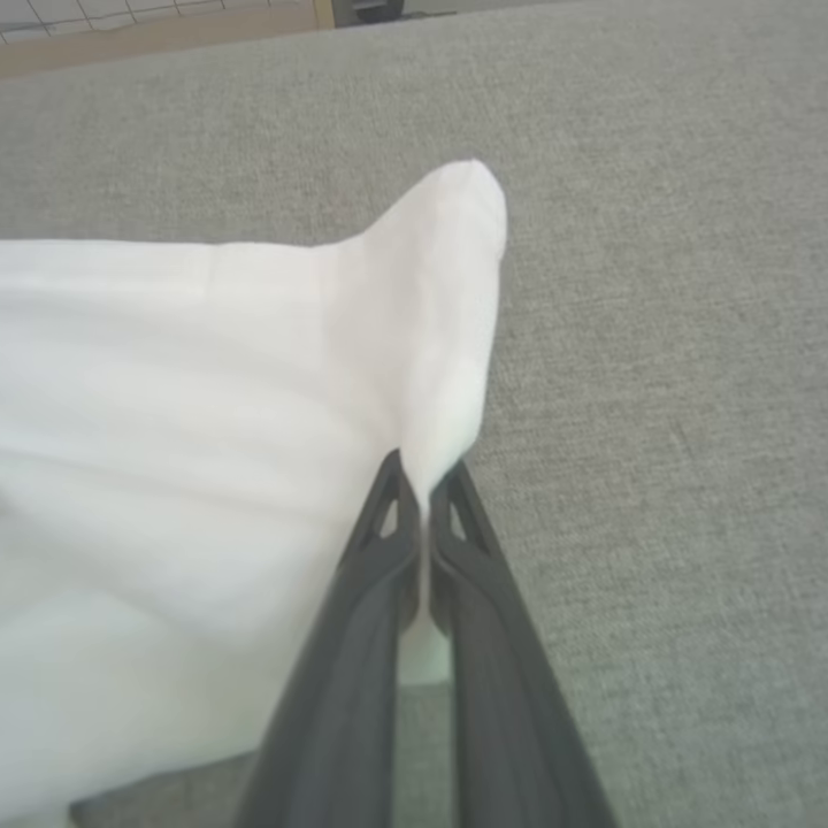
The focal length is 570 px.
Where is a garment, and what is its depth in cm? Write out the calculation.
Pixel: (30, 444)
Endpoints: (50, 242), (119, 782)
Apparent size = √((119 − 50)² + (782 − 242)²) = 544 px
Real size ≈ 13.5 cm
Distance from the camera = focal length × real size ÷ apparent size = 570 × 13.5 ÷ 544 = 14.1 cm
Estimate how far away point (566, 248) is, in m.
0.152
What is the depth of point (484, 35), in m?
0.194
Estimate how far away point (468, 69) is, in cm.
18.4
